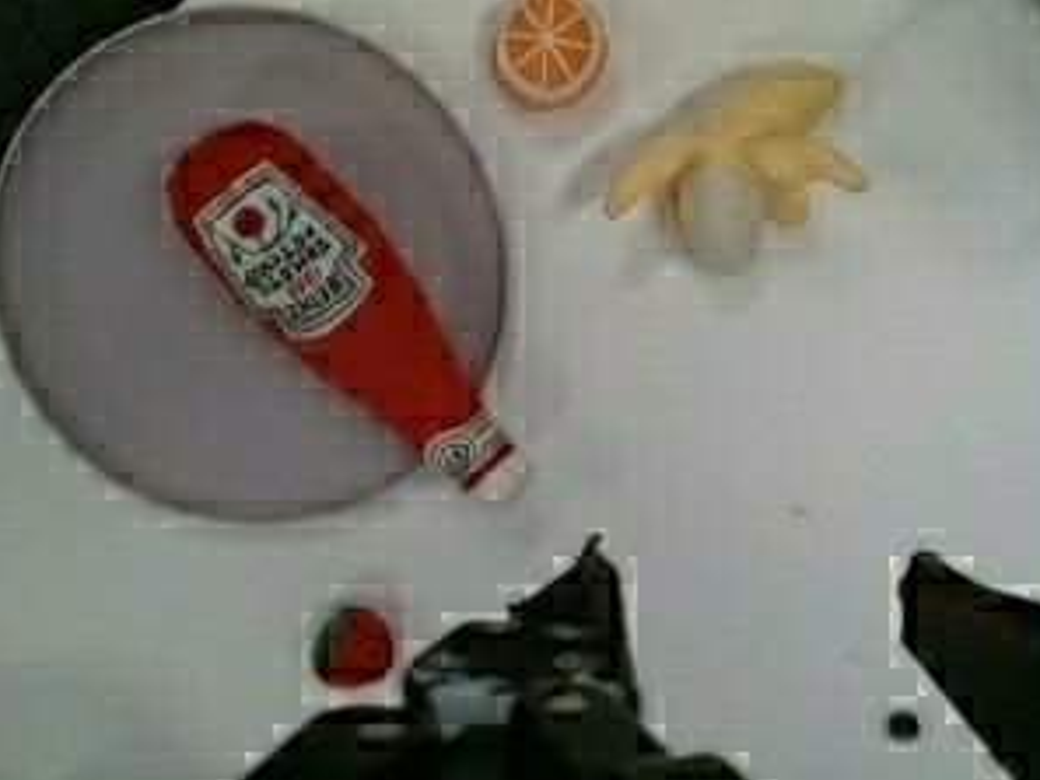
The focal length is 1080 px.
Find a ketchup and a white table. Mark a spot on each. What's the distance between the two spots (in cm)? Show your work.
Ketchup: pixel (323, 320), depth ≈ 48.3 cm
White table: pixel (884, 400), depth ≈ 54.1 cm
Offset in the image plane ≈ 27.0 cm
Depth offset = 54.1 - 48.3 = 5.8 cm
Straight-line distance = √(offset in the image plane² + depth offset²) = √(27.0² + 5.8²) = 27.6 cm
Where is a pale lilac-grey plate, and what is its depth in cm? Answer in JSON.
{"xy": [113, 348], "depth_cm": 50.3}
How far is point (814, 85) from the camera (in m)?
0.52
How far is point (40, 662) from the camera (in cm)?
52.6
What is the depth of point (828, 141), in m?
0.54
